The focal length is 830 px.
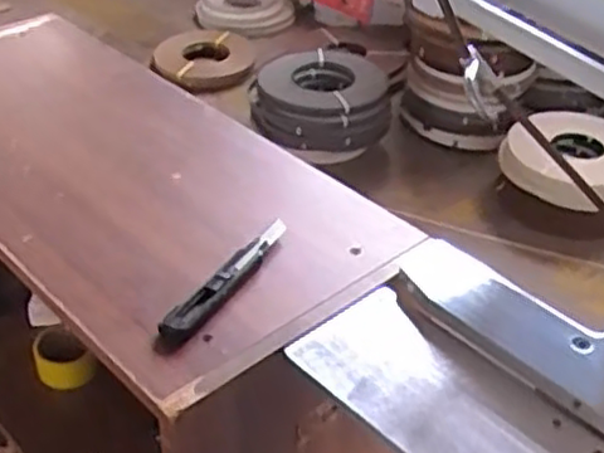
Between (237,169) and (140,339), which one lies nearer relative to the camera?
(140,339)

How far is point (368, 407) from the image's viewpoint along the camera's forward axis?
27.83 inches

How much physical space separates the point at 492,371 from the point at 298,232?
256 millimetres

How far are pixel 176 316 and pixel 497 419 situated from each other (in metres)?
0.30

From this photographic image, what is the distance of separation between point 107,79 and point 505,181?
176.1cm

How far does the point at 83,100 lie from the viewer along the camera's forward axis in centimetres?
121.1

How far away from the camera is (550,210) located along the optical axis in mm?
2640

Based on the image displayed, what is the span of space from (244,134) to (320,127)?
1.61 metres

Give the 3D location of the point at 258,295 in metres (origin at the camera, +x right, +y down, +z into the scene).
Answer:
(-0.043, 0.068, 0.818)

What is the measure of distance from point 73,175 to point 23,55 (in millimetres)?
423

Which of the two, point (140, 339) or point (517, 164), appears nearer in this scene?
point (140, 339)

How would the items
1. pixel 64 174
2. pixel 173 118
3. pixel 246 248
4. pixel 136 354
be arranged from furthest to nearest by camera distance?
pixel 173 118, pixel 64 174, pixel 246 248, pixel 136 354

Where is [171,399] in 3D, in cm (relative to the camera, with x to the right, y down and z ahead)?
(-11.0, 14.7, 70.2)

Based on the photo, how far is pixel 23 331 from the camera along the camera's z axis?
141.3 cm

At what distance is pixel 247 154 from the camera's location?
42.01 inches

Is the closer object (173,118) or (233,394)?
(233,394)

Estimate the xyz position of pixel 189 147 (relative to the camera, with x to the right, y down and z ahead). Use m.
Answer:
(-0.147, -0.103, 1.083)

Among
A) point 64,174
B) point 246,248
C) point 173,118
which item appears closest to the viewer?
point 246,248

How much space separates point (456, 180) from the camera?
108.75 inches

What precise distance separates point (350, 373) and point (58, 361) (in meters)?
0.72

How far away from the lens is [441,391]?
28.44 inches

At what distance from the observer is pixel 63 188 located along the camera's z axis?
100.1cm

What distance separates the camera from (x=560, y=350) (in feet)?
2.43
